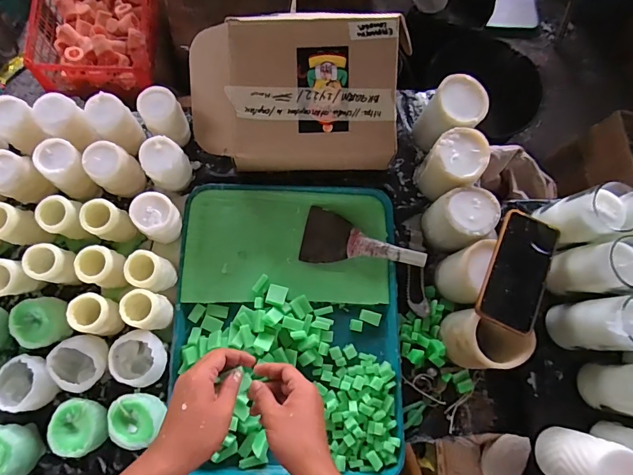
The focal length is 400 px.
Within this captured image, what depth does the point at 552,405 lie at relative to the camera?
0.60m

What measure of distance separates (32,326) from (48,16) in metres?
1.01

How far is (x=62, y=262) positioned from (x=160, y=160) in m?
0.20

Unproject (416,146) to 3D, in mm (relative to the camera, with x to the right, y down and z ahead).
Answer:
(174, -159, 720)

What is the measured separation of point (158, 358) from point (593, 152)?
124.7cm

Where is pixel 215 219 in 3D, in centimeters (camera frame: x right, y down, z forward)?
(-16.6, -2.9, 64.6)

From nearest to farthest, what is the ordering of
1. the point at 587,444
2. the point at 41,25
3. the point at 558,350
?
the point at 587,444, the point at 558,350, the point at 41,25

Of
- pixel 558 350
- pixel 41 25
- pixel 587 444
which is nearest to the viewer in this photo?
pixel 587 444

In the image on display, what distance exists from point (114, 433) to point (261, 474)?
0.21 meters

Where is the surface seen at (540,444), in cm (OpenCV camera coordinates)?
(29.9, 27.8, 56.9)

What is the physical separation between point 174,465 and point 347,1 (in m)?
1.41

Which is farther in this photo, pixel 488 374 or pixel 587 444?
pixel 488 374

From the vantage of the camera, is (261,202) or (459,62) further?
(459,62)

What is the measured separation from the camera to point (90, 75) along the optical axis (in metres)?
1.08

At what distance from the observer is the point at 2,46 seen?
1.48 m

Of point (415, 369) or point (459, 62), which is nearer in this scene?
point (415, 369)

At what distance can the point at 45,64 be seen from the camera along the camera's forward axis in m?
1.07

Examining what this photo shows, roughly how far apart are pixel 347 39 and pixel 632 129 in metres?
1.05

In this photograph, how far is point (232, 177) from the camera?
69.1 cm

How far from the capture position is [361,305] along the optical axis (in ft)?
2.13

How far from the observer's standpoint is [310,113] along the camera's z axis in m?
0.61

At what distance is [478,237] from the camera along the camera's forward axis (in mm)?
584

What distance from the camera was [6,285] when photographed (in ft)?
1.72
